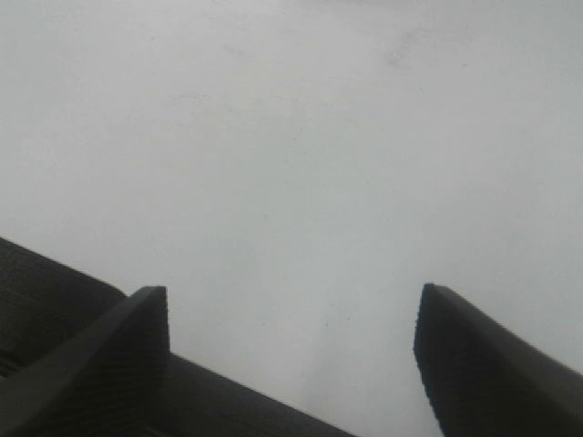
- What is the depth separation between pixel (167, 421) and pixel (267, 208), the farther of the two?
- 6.7 cm
- What is the depth separation between pixel (509, 360) and pixel (160, 102), the farther of the two?
- 30.3 cm
- What is the depth separation between pixel (161, 231) and pixel (355, 74), the farther of the two?
- 6.2 cm
- In three-dimensional space, how far apart are pixel (491, 31) and pixel (509, 360)?
- 42.8 cm
